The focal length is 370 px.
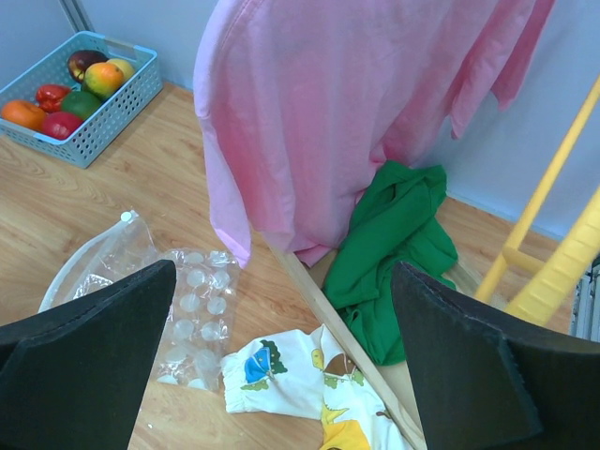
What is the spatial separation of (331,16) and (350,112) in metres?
0.117

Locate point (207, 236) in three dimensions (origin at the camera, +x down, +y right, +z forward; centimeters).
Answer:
(2.5, -15.6, 63.6)

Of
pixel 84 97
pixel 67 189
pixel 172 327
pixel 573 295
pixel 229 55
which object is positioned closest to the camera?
pixel 229 55

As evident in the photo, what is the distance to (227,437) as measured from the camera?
18.72 inches

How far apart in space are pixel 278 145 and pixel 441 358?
0.811 feet

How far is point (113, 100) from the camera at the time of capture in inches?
27.83

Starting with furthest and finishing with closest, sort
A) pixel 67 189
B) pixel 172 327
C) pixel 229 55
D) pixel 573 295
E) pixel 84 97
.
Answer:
pixel 84 97, pixel 67 189, pixel 573 295, pixel 172 327, pixel 229 55

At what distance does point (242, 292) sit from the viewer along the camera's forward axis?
1.911 feet

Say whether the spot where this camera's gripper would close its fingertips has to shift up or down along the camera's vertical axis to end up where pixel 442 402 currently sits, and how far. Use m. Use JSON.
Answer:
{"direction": "down", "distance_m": 0.030}

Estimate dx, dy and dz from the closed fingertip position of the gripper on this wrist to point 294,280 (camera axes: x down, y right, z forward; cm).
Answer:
(7.2, 0.2, 42.5)

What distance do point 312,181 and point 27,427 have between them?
357mm

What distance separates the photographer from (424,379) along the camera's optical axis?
11.3cm

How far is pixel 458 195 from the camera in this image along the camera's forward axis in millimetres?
688

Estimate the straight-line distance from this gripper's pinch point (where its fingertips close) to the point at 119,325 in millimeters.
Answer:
64

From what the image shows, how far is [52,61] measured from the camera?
76.9 centimetres

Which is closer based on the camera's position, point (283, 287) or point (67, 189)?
point (283, 287)

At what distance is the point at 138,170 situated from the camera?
28.00 inches

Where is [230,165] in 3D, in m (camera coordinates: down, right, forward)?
(-0.051, -0.059, 0.323)

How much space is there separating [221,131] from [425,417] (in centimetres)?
23.4

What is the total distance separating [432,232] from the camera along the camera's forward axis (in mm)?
581

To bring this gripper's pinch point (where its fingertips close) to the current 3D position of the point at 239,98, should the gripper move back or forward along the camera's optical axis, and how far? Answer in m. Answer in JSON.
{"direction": "forward", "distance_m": 0.119}

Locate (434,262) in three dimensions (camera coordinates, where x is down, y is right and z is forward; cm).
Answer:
(6.1, 21.2, 56.3)

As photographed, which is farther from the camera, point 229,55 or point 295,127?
point 295,127

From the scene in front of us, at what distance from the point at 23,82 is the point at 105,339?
864 mm

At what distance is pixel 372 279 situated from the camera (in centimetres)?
54.5

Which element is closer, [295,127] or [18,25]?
[295,127]

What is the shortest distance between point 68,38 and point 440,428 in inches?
42.26
